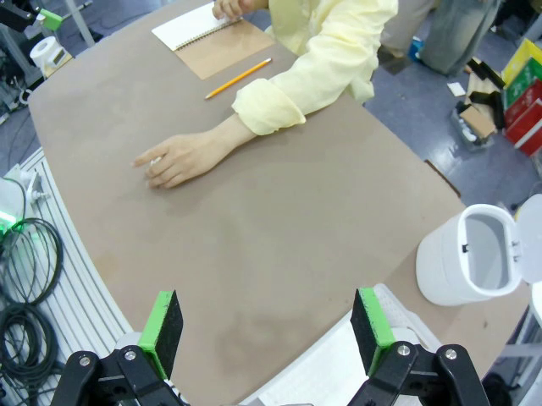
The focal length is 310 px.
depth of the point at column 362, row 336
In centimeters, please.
12 centimeters
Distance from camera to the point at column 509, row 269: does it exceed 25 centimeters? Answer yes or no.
Yes
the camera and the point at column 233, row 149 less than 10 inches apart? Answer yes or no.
No
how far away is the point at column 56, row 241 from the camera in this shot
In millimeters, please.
614 millimeters
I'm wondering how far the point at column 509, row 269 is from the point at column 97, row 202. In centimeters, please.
70 centimeters
